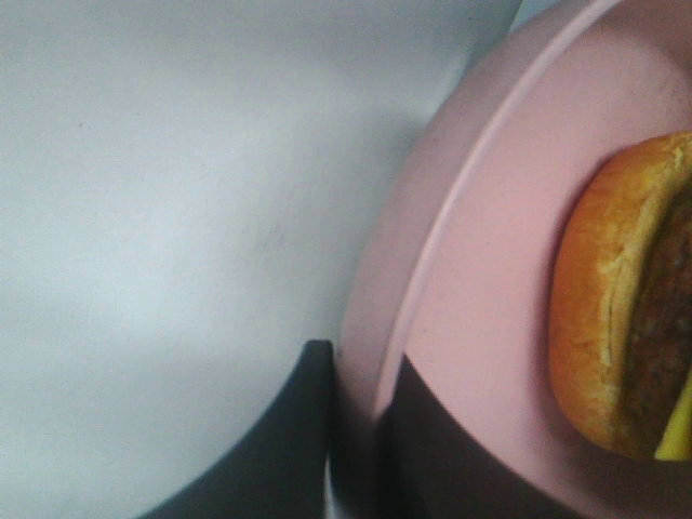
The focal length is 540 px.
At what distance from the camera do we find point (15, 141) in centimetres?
16.9

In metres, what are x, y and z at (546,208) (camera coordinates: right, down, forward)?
(0.056, -0.008, 0.151)

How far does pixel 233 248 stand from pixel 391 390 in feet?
0.447

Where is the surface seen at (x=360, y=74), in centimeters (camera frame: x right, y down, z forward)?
(0.6, -7.2, 23.8)

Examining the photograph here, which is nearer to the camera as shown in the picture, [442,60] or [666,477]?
[666,477]

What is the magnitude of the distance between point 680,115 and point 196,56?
162mm

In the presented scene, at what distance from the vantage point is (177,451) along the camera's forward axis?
21.5cm

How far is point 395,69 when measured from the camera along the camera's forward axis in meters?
0.249

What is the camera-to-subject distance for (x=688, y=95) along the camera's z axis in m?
0.163

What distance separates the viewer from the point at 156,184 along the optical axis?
19.5cm

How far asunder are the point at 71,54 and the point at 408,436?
16.2cm

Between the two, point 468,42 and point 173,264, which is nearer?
point 173,264

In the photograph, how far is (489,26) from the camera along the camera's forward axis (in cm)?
27.4

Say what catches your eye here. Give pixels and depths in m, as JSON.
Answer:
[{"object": "flat round pink plate", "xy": [476, 270], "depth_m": 0.139}]

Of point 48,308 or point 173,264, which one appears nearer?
point 48,308

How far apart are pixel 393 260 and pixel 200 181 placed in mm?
129

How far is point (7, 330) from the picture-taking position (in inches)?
6.89

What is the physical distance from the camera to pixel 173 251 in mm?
202
